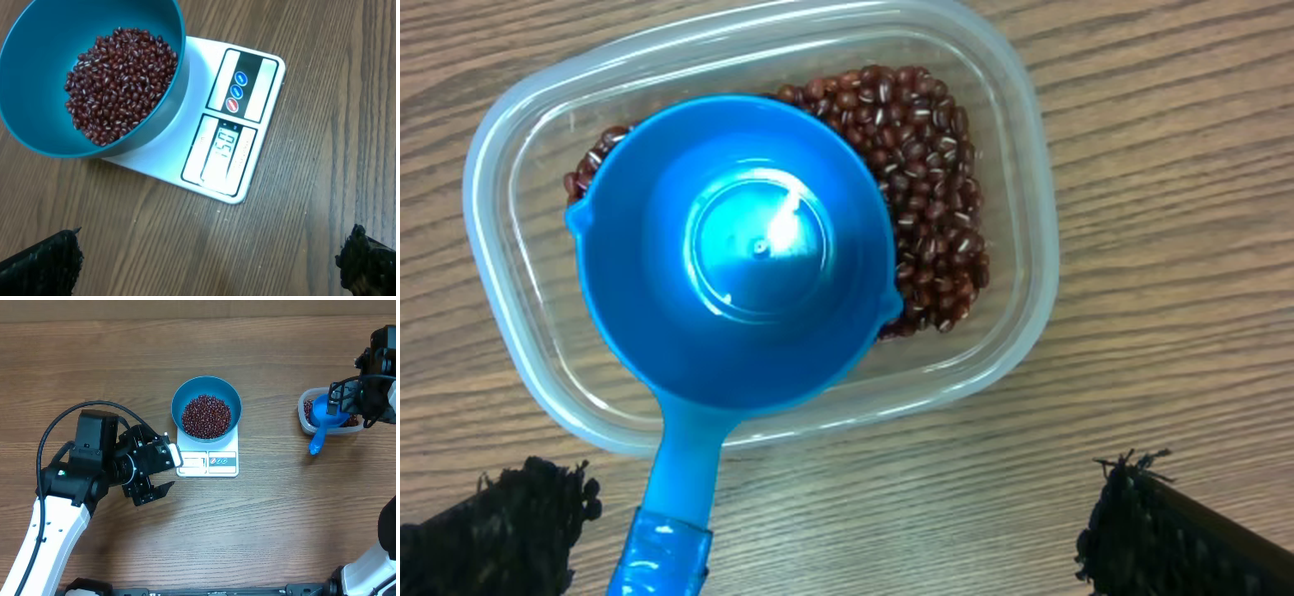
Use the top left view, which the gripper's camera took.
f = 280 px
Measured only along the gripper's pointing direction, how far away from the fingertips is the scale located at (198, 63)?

The scale located at (198, 63): 8.8 inches.

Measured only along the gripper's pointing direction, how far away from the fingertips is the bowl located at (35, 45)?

The bowl located at (35, 45): 7.9 inches.

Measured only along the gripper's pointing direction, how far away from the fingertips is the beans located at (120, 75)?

The beans located at (120, 75): 7.4 inches.

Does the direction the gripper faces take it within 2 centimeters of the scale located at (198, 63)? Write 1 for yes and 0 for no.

0

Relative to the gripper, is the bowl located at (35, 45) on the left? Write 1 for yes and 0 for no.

1

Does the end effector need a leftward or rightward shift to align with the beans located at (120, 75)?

Left, no doubt.

